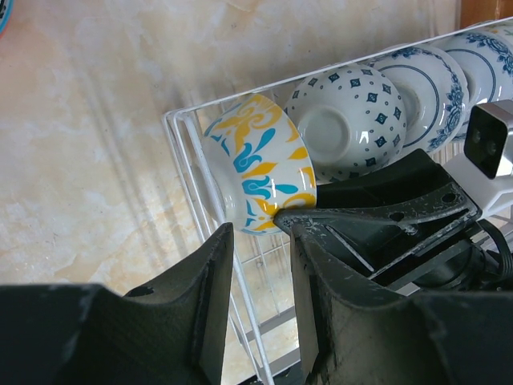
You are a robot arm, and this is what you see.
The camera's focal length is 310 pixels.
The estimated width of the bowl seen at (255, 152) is 65 millimetres.
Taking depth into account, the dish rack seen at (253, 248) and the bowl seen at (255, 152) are 209 millimetres apart.
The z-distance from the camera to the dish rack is 391 millimetres.
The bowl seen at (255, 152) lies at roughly 204 millimetres from the camera.
